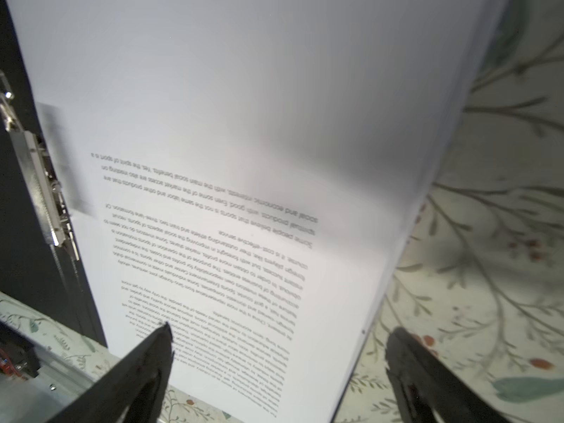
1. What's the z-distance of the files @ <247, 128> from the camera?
approximately 11.0 centimetres
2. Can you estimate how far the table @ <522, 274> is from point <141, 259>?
approximately 21.3 centimetres
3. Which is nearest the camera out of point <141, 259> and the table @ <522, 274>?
the table @ <522, 274>
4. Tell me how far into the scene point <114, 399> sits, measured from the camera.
approximately 6.3 centimetres
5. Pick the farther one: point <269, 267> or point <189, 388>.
point <189, 388>
